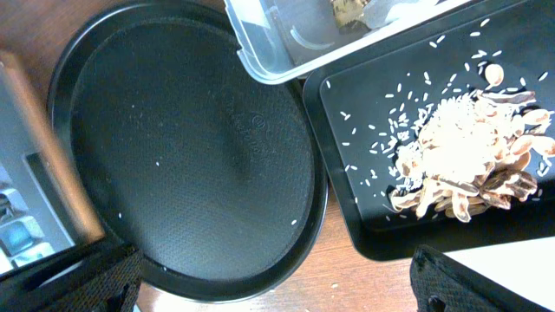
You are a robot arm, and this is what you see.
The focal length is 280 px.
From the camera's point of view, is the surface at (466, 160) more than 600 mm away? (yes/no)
No.
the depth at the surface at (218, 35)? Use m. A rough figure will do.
Around 0.28 m.
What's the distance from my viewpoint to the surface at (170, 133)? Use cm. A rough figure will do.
The surface at (170, 133) sits about 33 cm away.
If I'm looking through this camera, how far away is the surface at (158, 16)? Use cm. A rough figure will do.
Maybe 29 cm.
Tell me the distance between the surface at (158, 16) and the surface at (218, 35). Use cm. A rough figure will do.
roughly 7 cm
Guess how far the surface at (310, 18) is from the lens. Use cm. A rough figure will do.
25 cm.
